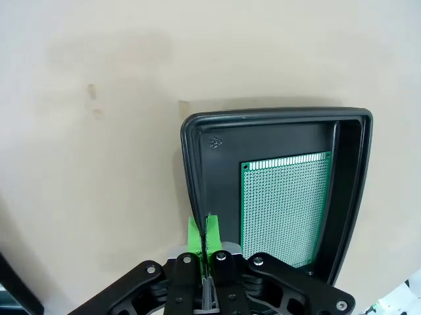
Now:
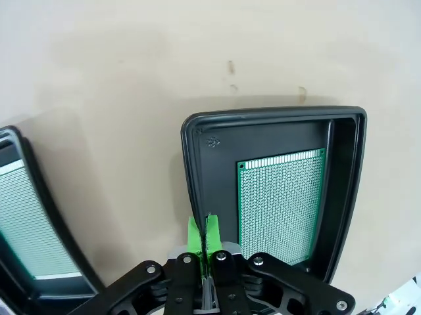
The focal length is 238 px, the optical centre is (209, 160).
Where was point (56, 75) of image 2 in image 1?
out of view
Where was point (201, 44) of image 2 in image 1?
[59, 73]
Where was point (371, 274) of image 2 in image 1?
hidden
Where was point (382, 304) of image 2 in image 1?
[371, 309]
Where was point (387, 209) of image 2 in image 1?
hidden
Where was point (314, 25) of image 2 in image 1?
[194, 20]
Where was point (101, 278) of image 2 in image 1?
[32, 294]
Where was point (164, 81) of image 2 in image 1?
[32, 116]
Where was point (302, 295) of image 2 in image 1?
on the gripper
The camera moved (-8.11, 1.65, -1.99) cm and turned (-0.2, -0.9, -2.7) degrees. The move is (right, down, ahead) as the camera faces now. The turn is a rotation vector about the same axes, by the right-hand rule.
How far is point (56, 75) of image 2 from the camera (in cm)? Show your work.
Same point in image 1: out of view, so can't triangulate
Depth by eye ≈ 12.6 cm
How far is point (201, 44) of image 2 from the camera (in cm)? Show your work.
Same point in image 1: (59, 73)
Lens distortion: too large to triangulate
Depth by eye ≈ 13.9 cm
